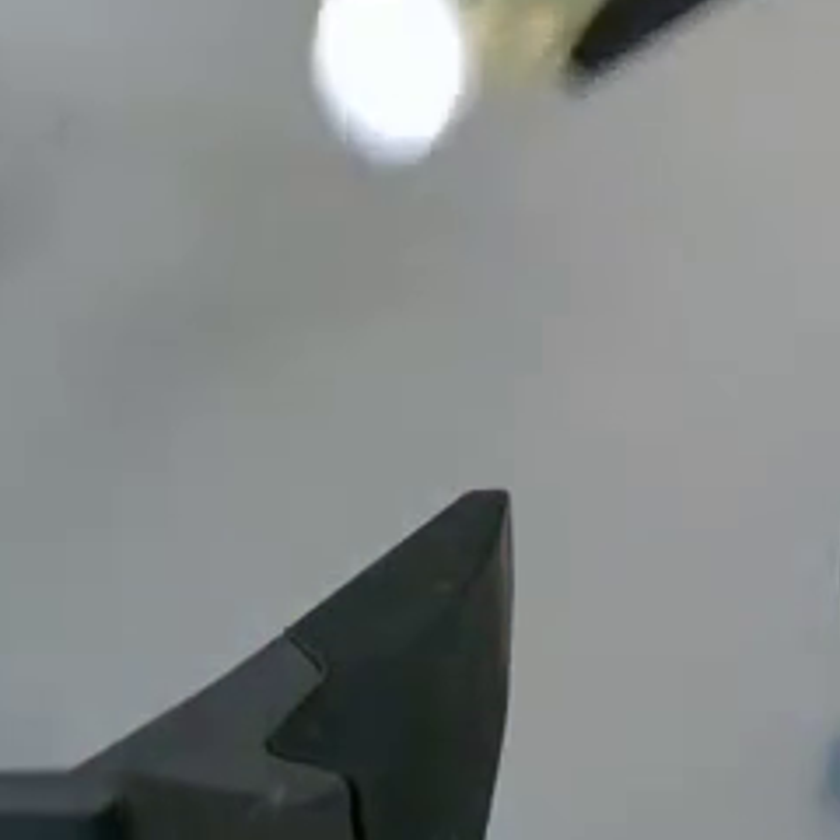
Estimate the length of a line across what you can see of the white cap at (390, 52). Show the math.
Physical size ≈ 2.4 cm
Endpoints: (313, 52), (474, 52)
Size in pixels = 474 - 313 = 161 px
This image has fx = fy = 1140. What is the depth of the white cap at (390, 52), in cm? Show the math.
Depth = focal length * physical size / size in pixels = 1140 * 2.4 / 161 = 17.0 cm
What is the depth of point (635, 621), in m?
0.333
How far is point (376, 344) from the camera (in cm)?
33.4
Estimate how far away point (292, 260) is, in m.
0.334
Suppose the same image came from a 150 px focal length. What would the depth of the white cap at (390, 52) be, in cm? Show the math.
Depth = focal length * physical size / size in pixels = 150 * 2.4 / 161 = 2.2 cm
